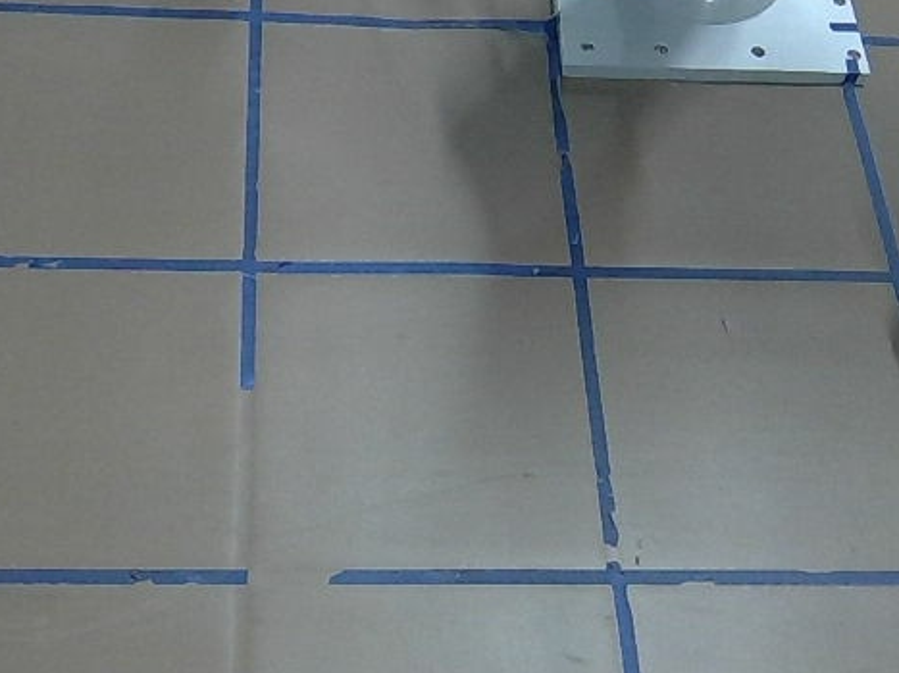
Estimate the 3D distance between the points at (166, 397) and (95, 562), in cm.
12.5
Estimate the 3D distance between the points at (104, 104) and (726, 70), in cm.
49.6
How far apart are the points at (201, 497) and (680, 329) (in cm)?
36.2
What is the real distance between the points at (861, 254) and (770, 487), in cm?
21.5
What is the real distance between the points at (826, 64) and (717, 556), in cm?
44.8
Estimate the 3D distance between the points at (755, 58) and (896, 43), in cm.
12.8
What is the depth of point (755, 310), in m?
0.976
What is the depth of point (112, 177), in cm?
100.6
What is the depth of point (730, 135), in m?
1.049
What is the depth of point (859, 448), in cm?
92.1
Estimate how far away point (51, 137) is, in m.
1.027
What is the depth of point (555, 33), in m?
1.086
